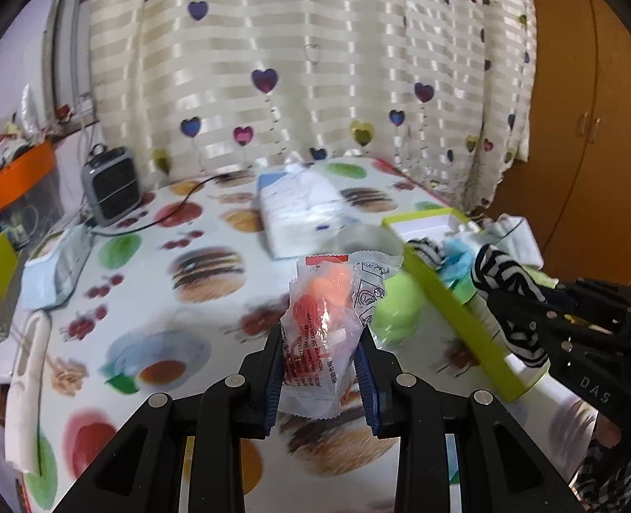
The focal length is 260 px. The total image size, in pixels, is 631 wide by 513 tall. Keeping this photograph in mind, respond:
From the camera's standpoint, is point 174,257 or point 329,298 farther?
point 174,257

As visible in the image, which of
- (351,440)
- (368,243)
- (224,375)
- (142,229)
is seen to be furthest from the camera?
(142,229)

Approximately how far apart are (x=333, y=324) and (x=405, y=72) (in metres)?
0.678

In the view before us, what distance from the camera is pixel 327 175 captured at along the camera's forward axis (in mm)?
540

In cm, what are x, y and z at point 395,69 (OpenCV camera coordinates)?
(19.7, -46.6, 50.0)

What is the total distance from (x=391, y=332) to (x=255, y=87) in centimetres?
57.4

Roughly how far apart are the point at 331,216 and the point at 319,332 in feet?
0.715

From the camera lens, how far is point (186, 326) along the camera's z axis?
234 millimetres

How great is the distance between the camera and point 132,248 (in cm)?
32.9

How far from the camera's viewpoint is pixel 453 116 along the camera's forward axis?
0.676 metres

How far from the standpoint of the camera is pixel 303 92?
1.679ft

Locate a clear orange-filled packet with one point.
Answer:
(327, 315)

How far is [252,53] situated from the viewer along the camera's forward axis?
428 millimetres

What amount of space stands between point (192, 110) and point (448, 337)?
1.929 ft

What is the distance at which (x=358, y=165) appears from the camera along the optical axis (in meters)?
0.591

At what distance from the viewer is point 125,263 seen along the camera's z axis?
301 mm

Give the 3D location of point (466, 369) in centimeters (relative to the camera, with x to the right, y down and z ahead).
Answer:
(14.7, 10.9, 20.5)

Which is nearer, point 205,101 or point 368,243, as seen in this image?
point 368,243
